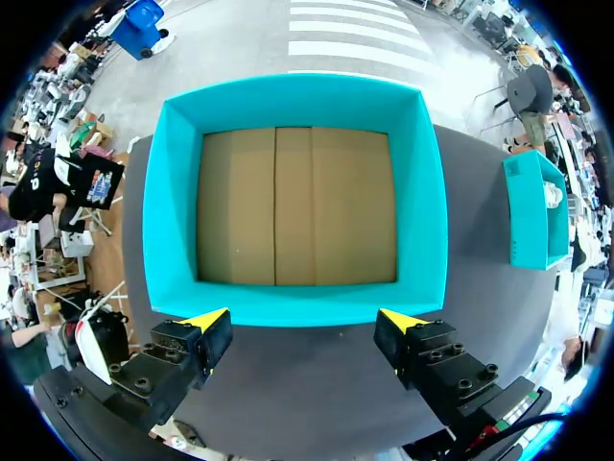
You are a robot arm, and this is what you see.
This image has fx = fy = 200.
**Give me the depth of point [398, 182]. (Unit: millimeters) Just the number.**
319

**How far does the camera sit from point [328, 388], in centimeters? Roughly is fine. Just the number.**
34

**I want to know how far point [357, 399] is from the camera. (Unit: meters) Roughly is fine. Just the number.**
0.34

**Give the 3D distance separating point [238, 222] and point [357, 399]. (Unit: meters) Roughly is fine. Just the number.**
0.46

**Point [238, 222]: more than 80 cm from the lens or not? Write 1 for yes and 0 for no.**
0

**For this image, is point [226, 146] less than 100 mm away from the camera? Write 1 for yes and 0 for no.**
0

